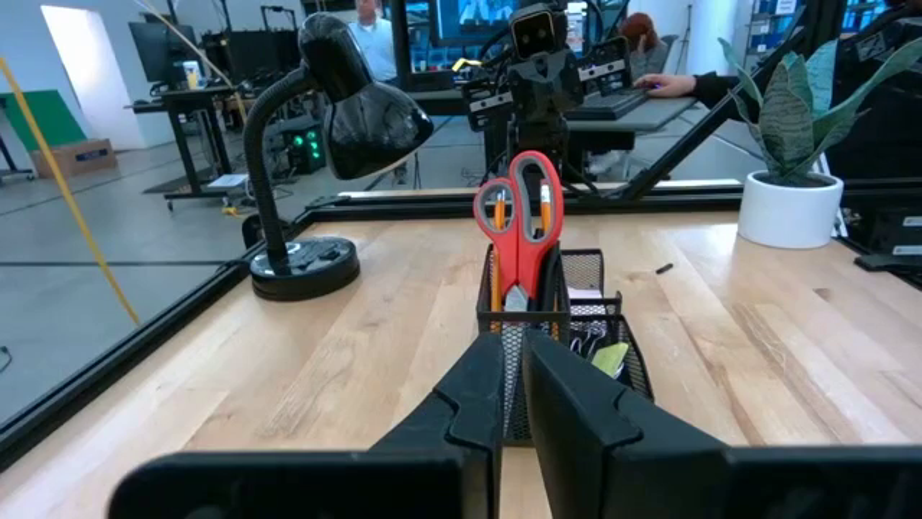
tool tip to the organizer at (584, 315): 11 in
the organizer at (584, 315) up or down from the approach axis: down
